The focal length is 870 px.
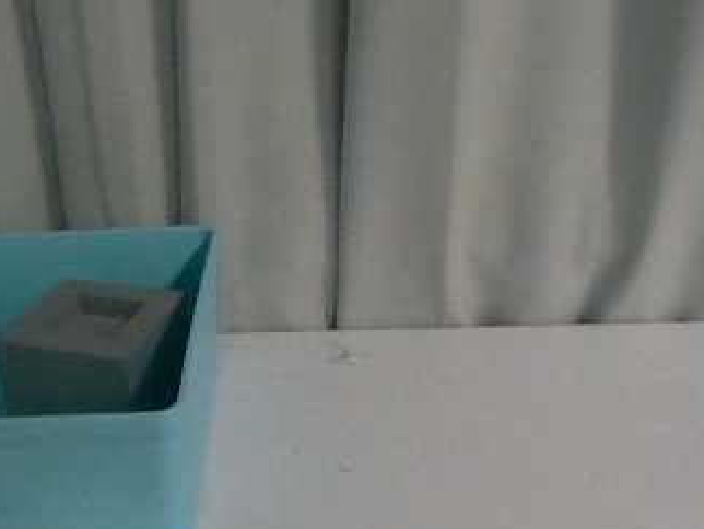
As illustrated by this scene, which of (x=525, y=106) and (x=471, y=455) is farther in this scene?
(x=525, y=106)

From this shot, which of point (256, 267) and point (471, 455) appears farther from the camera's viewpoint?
point (256, 267)

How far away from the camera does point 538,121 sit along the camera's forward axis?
0.634m

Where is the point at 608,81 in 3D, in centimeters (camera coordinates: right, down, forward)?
(17.8, -12.5, 63.1)

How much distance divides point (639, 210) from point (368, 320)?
0.722 ft

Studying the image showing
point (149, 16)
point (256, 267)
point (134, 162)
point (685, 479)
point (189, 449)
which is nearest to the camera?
point (189, 449)

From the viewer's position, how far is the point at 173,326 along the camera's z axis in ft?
1.789

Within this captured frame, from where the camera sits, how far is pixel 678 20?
60.3 cm

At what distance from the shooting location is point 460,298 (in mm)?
696

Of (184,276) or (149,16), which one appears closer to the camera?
(149,16)

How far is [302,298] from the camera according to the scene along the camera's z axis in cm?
68.5

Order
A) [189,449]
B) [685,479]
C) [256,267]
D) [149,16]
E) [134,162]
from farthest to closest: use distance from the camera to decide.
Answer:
[256,267], [134,162], [149,16], [685,479], [189,449]

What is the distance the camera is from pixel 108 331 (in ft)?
1.702

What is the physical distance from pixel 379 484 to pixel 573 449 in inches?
5.18

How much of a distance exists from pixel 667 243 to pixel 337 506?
342 millimetres

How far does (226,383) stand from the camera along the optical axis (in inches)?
24.47

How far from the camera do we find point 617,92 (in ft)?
2.088

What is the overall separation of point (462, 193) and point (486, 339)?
12.2 centimetres

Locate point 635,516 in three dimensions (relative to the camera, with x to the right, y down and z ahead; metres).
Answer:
(0.164, 0.147, 0.501)

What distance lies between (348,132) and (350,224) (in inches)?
2.78

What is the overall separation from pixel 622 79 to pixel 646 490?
0.937 ft

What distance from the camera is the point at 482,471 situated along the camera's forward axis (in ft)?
1.764

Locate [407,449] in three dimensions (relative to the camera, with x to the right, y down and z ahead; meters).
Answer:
(0.036, 0.119, 0.555)
